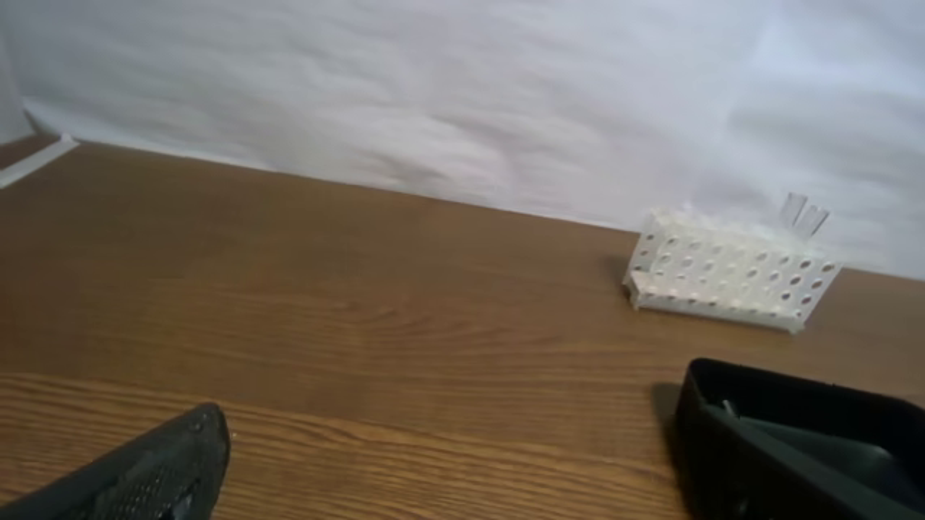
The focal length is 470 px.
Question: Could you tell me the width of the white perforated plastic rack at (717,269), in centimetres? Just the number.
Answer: 9.6

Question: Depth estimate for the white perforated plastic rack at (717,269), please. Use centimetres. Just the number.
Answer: 45.5

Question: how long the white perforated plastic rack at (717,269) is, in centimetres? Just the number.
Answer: 19.1

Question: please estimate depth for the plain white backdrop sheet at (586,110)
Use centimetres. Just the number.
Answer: 57.8

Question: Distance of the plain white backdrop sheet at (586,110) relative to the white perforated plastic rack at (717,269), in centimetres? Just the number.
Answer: 24.9

